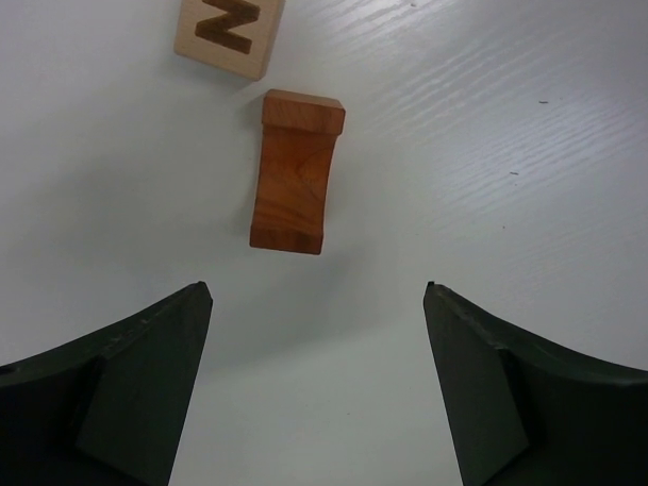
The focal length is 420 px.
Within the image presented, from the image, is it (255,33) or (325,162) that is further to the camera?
(325,162)

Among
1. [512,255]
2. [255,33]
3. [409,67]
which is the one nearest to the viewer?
[255,33]

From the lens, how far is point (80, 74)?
0.17 meters

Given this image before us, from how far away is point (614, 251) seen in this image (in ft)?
0.69

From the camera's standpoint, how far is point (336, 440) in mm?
262

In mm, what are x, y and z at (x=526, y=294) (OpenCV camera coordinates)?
(109, 27, 221)

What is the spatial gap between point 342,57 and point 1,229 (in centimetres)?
17.2

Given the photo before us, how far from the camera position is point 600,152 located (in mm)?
189

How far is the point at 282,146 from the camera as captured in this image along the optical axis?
0.17 metres

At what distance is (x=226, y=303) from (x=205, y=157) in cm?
7.6

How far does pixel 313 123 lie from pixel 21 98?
0.12 meters

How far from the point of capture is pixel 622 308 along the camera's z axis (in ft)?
0.75

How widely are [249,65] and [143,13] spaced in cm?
5.4

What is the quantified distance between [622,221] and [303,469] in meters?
0.24

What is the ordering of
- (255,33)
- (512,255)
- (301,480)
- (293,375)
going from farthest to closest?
(301,480) → (293,375) → (512,255) → (255,33)

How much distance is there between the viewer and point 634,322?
0.762 ft

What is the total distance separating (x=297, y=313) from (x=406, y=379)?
79 millimetres

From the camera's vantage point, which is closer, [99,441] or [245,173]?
[99,441]

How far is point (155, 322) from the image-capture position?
106mm

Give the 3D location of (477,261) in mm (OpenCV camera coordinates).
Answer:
(78, 9, 211)

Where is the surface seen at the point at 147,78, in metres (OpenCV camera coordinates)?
(-0.071, -0.066, 0.168)

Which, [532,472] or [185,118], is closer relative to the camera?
[532,472]

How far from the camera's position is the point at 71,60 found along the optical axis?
0.539ft
